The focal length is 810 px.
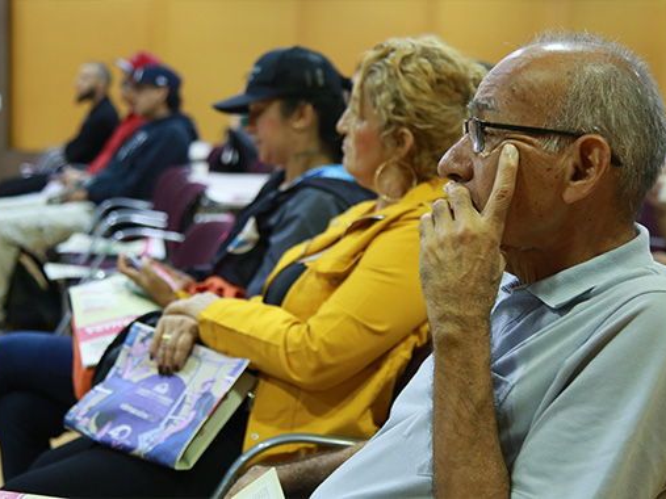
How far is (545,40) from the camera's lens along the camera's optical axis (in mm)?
1068

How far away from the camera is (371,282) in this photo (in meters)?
1.53

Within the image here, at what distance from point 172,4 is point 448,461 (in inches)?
358

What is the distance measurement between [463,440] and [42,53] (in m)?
9.27

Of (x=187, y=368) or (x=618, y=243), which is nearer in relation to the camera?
(x=618, y=243)

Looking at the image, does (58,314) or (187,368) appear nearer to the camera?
(187,368)

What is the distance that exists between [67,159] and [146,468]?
535 centimetres

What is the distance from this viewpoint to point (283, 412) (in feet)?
5.38

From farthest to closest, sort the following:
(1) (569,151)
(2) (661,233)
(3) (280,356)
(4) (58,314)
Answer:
(4) (58,314) > (2) (661,233) > (3) (280,356) > (1) (569,151)

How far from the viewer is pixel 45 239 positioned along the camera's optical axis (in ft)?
15.4

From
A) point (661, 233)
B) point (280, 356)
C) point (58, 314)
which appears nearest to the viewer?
point (280, 356)

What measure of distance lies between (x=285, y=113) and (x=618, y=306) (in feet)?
4.93

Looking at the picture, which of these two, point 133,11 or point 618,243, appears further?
point 133,11

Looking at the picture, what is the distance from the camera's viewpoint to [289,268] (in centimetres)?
184

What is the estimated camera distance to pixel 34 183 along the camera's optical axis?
612cm

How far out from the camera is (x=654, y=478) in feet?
2.84

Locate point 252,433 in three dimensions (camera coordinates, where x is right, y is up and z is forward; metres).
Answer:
(-0.16, -0.37, 1.64)

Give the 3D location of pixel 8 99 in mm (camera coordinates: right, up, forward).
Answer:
(-3574, 1659, 9159)

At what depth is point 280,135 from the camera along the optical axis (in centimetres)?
229

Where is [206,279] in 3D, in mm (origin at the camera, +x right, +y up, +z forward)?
(-371, -87, 2418)

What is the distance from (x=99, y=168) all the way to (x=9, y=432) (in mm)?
4065

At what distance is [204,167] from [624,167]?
4516mm

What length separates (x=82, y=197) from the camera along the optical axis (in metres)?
4.89
